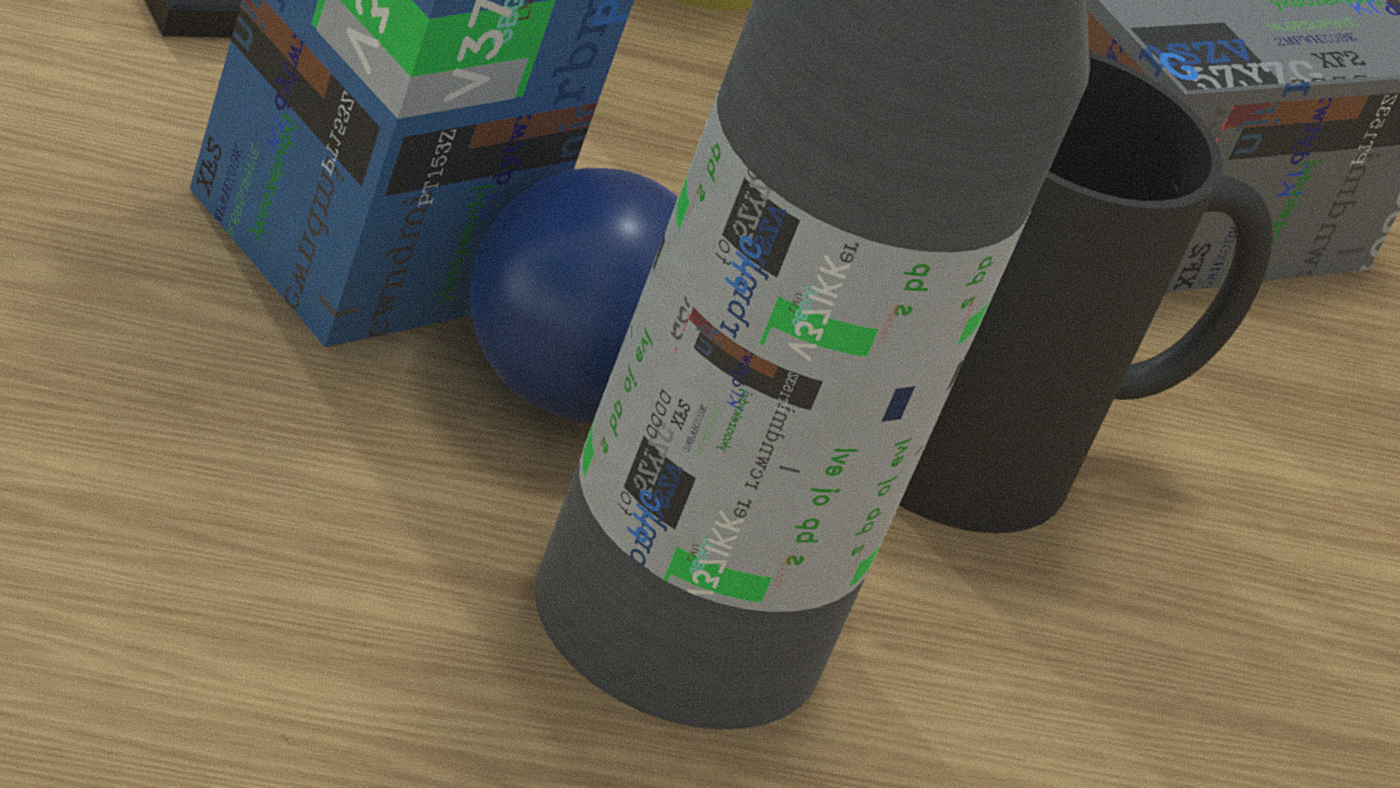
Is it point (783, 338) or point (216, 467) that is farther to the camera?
point (216, 467)

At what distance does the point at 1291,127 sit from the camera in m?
1.099

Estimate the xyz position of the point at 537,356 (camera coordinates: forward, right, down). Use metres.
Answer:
(0.951, -0.041, -0.010)

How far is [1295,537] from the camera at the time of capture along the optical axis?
1048 millimetres

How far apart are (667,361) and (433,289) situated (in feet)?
0.475

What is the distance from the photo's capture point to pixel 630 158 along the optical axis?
109.3cm

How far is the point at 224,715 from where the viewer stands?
2.826 feet

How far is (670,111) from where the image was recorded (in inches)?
44.05

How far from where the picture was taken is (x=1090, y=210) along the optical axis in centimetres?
93.9

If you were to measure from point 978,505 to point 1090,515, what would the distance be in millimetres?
43

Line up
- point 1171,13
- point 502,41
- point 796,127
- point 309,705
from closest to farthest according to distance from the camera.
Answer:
1. point 796,127
2. point 309,705
3. point 502,41
4. point 1171,13

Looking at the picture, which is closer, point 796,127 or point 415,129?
point 796,127

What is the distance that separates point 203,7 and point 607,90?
0.416 feet

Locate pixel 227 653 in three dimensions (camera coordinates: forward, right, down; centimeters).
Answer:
(87.8, -11.1, 6.1)

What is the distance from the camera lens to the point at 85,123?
3.357 ft

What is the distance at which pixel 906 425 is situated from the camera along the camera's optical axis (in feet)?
2.830

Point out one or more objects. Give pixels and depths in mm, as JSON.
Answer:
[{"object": "ball", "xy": [566, 283], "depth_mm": 944}]

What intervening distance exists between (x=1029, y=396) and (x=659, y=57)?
0.716 feet
